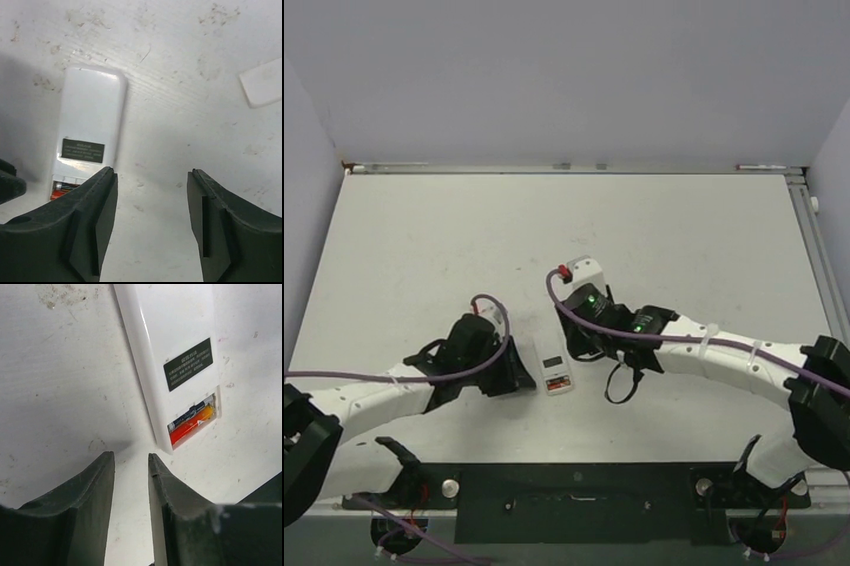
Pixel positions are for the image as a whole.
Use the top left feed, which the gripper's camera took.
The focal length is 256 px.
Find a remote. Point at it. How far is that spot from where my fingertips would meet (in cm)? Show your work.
Where the fingertips would meet: pixel (151, 171), depth ≈ 14.9 cm
Remote: pixel (89, 126), depth ≈ 22.0 cm
Ahead = object depth - fingertip depth = 22.0 - 14.9 = 7.1 cm
Right of the fingertips ≈ -5.5 cm
Down from the fingertips ≈ -3.0 cm
Distance = √(ahead² + right² + down²) = √(7.1² + (-5.5)² + (-3.0)²) = 9.5 cm
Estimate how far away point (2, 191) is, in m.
0.197
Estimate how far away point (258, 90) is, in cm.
23.6
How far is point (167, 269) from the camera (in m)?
0.251
